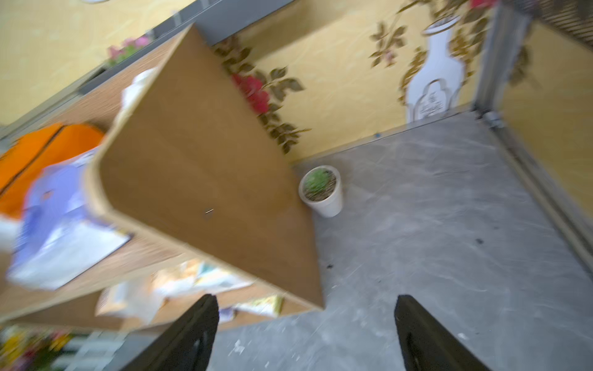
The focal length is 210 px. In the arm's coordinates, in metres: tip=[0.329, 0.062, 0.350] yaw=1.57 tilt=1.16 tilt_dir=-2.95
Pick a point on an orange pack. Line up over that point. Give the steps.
Orange pack: at (58, 142)
Spot straight below the gripper: (385, 345)
Gap right in the image: about -0.322 m
Gap up in the image: about 0.185 m
Image right, in the arm's axes = (cos(yaw), sin(yaw)) = (cos(1.57), sin(1.57)) = (0.001, 1.000)
Image up, in the arm's axes = (-sin(yaw), cos(yaw)) = (-1.000, 0.001)
Move = gap right * image right + gap up * image up = -0.322 * (0.001, 1.000) + 0.185 * (-1.000, 0.001) = (-0.185, -0.322) m
Target = tip + move = (0.329, 0.062) + (-0.185, -0.322) = (0.144, -0.260) m
Distance to move = sqrt((-0.185)^2 + (-0.322)^2) = 0.371 m
Lined up before moving (within 0.02 m)? 0.371 >= 0.02, so no
